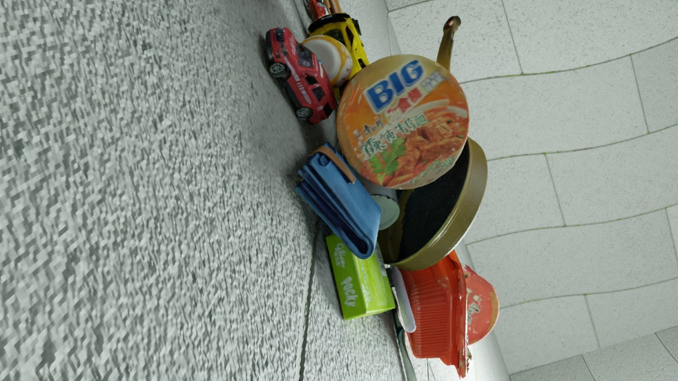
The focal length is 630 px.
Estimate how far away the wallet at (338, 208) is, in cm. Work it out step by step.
Endpoints: (305, 160), (376, 240)
Actual span ≈ 10.8 cm
Apparent span = sqrt((376 - 305)^2 + (240 - 160)^2) = 107 px
Depth = focal length * actual span / apparent span = 630 * 10.8 / 107 = 63.6 cm
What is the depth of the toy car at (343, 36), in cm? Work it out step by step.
Endpoints: (308, 26), (340, 98)
Actual span ≈ 11.1 cm
Apparent span = sqrt((340 - 308)^2 + (98 - 26)^2) = 79 px
Depth = focal length * actual span / apparent span = 630 * 11.1 / 79 = 88.5 cm
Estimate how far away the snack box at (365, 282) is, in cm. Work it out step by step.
Endpoints: (335, 234), (354, 319)
Actual span ≈ 9.5 cm
Apparent span = sqrt((354 - 335)^2 + (319 - 234)^2) = 87 px
Depth = focal length * actual span / apparent span = 630 * 9.5 / 87 = 68.8 cm
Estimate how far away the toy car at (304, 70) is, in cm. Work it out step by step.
Endpoints: (270, 29), (326, 118)
Actual span ≈ 11.1 cm
Apparent span = sqrt((326 - 270)^2 + (118 - 29)^2) = 105 px
Depth = focal length * actual span / apparent span = 630 * 11.1 / 105 = 66.6 cm
